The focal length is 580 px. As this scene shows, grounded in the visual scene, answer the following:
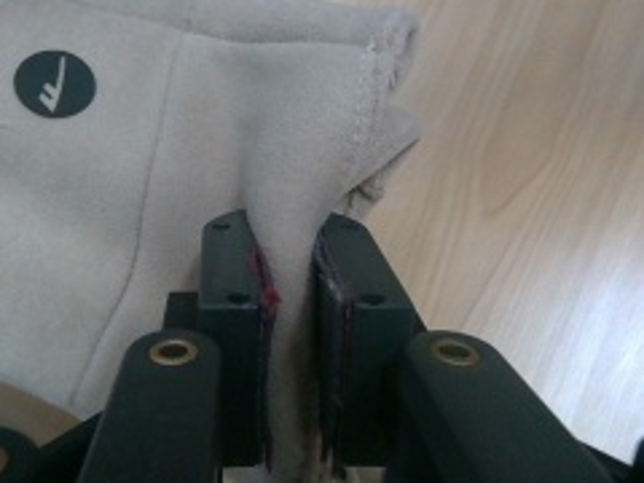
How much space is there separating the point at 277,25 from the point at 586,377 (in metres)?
0.151

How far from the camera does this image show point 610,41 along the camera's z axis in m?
0.245

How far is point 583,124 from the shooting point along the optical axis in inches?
9.25

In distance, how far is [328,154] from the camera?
0.115 meters

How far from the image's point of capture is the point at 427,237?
0.742ft

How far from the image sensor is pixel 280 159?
0.380 feet

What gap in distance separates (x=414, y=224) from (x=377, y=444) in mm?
152

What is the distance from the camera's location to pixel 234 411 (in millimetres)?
79

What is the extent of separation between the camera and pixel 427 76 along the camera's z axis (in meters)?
0.248

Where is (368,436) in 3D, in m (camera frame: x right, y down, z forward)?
(0.006, 0.027, 0.082)

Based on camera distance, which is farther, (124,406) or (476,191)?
(476,191)

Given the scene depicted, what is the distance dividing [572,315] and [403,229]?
6.3 centimetres

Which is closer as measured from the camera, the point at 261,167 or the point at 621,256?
the point at 261,167

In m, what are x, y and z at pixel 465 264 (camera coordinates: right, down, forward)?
(0.051, 0.008, 0.222)

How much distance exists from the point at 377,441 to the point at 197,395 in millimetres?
31

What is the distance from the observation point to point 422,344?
76 millimetres

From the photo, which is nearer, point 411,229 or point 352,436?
point 352,436
